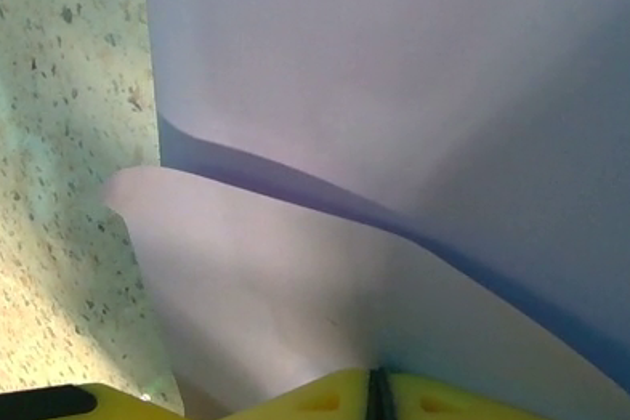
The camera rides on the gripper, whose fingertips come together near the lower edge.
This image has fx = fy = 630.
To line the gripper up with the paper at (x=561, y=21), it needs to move 1.6 centimetres to the right.
